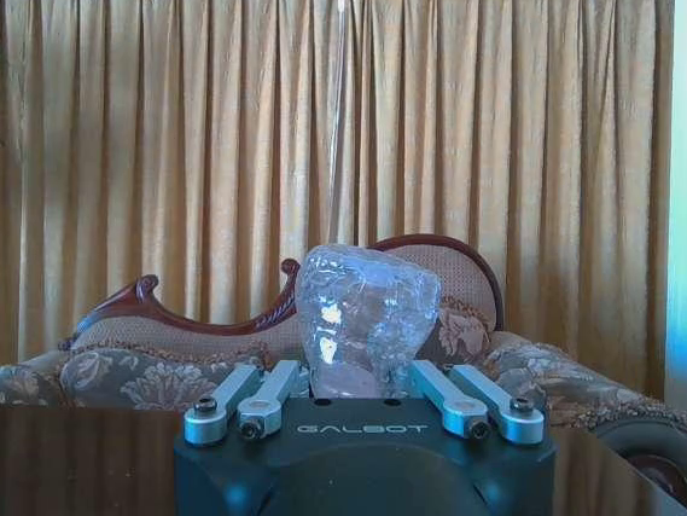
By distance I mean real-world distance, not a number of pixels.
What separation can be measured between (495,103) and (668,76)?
84.0 cm

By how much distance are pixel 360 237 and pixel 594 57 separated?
1.477 meters

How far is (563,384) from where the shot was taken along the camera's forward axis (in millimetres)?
1131

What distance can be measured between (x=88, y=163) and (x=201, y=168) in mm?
582

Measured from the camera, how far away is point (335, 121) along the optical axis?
232.2 cm

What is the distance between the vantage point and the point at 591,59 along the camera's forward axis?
2.373 m

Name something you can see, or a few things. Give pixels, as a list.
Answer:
- crumpled bottle (365, 314)

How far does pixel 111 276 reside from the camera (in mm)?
2364

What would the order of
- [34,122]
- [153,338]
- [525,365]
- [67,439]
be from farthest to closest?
[34,122] → [153,338] → [525,365] → [67,439]

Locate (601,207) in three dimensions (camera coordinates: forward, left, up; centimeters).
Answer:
(239.7, -128.9, 25.4)

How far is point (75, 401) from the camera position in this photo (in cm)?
148.0

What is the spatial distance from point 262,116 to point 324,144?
1.110ft

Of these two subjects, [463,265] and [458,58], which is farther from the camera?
[458,58]

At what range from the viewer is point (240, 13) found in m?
2.308

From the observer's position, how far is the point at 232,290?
91.98 inches

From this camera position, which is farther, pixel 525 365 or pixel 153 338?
pixel 153 338

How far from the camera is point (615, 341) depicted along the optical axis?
7.887 ft

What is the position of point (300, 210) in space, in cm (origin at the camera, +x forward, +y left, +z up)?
(231.4, 21.5, 23.2)
